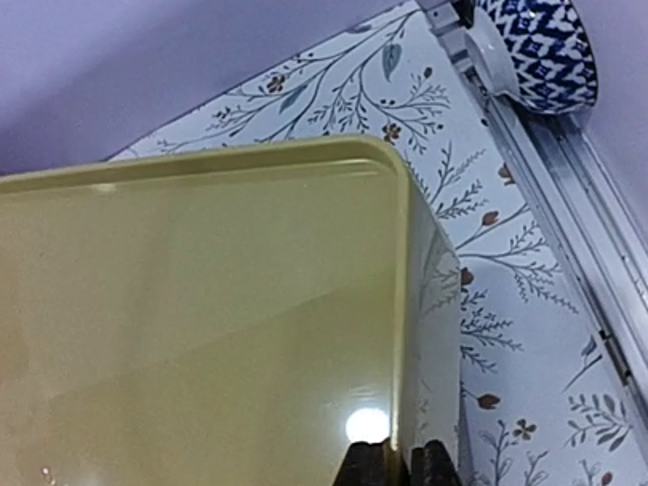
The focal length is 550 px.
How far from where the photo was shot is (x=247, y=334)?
12.1 centimetres

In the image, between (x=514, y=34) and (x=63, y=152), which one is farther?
(x=63, y=152)

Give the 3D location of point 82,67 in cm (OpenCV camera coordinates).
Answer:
(-18.3, -12.5, 36.6)

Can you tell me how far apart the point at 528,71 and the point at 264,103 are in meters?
0.20

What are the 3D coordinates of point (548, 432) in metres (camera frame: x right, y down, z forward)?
(0.120, 0.108, 0.273)

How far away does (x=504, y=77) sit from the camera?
0.32 meters

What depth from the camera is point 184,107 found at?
0.44 meters

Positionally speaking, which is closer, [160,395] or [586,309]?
[160,395]

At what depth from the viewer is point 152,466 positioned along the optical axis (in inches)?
4.78

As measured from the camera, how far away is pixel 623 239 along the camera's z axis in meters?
0.33

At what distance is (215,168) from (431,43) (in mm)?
289

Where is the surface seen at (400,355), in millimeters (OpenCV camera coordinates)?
(13, 20, 96)

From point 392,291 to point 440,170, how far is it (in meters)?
0.24

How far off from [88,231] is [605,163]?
0.33 m

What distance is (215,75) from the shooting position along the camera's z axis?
1.353 feet

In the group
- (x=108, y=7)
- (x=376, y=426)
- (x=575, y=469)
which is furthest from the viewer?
(x=108, y=7)

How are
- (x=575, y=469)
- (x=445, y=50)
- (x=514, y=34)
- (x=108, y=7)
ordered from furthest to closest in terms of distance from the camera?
1. (x=445, y=50)
2. (x=108, y=7)
3. (x=514, y=34)
4. (x=575, y=469)

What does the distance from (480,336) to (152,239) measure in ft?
0.72

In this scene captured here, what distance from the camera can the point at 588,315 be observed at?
291mm

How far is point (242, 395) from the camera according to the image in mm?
118

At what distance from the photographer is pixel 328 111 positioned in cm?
38.7

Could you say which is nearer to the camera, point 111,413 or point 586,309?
point 111,413

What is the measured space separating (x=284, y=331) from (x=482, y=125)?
0.27 m
